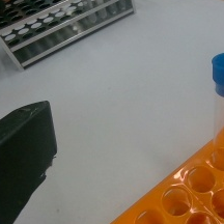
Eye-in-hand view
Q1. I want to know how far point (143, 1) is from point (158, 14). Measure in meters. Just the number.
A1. 0.074

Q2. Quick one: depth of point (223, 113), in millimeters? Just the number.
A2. 120

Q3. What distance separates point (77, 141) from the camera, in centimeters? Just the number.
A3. 26.8

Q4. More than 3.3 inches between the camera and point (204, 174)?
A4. Yes

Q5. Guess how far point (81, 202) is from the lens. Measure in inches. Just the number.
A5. 8.5

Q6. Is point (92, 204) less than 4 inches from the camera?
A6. No

